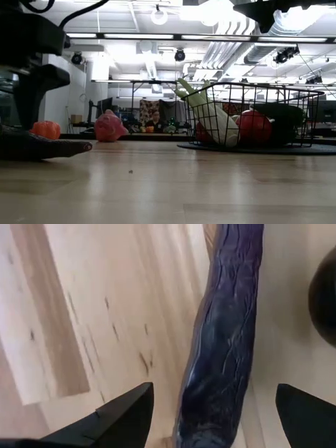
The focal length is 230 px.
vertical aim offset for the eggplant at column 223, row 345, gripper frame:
1.0 inches up
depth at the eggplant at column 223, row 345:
4.0 inches
